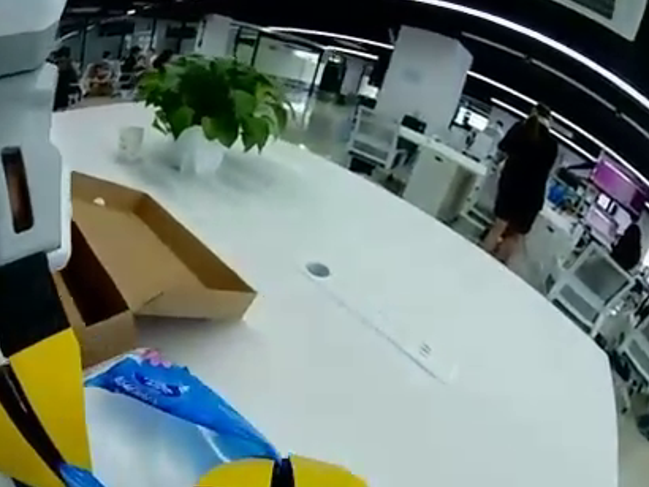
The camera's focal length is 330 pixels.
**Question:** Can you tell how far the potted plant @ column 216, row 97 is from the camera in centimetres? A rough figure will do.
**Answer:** About 65 cm

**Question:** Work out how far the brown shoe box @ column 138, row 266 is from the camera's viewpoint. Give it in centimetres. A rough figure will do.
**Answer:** About 33 cm

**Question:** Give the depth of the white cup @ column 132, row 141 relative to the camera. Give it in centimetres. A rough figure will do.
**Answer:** About 75 cm

